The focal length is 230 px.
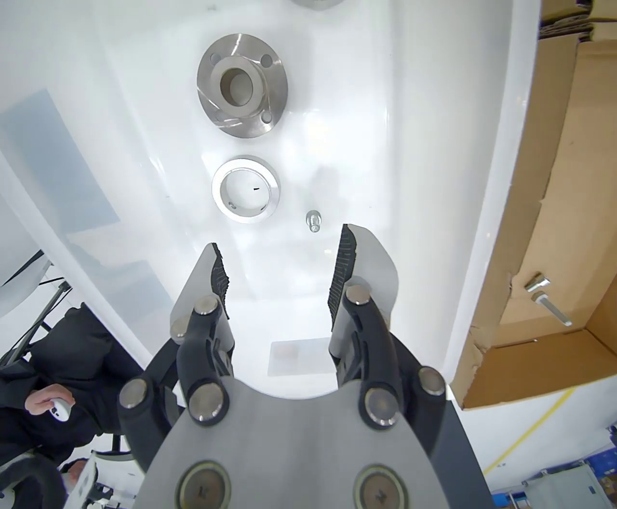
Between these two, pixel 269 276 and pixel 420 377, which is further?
pixel 269 276

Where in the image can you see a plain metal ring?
[245, 189]

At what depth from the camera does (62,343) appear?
69.2 centimetres

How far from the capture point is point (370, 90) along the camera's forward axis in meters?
0.140

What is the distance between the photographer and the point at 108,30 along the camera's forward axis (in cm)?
12.8

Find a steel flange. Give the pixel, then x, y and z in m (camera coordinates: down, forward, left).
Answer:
(242, 91), at (-0.089, 0.130, 0.030)

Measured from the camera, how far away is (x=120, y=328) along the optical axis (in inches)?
5.13

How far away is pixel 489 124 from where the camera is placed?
0.451 ft

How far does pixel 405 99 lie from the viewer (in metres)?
0.142

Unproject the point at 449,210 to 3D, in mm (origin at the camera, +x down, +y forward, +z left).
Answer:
(-29, 181, -126)

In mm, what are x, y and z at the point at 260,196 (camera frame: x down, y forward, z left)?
(-38, 182, 28)

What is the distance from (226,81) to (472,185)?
181 millimetres

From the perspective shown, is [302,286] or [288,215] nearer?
[288,215]

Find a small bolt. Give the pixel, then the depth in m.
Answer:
(314, 221), 0.180 m

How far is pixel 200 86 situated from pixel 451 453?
114.3 cm

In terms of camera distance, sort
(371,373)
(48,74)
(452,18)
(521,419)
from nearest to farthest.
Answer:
(371,373), (452,18), (48,74), (521,419)

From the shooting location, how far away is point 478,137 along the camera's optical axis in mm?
147

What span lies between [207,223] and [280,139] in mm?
93

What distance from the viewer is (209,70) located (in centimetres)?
12.9

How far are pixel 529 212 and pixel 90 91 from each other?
0.283 m
